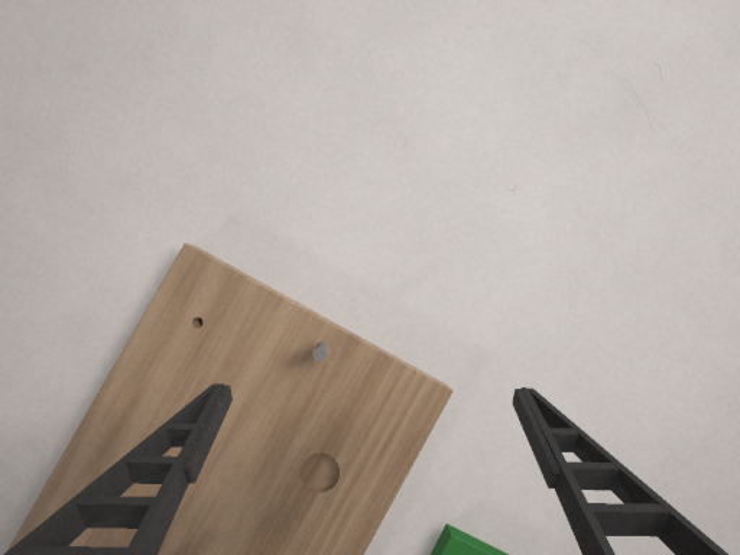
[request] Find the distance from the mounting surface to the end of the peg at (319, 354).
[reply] 0.016 metres
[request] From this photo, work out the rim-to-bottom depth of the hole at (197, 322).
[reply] 0.007 metres
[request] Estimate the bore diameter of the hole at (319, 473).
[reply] 0.018 metres
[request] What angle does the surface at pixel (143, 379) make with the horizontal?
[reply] 0 degrees
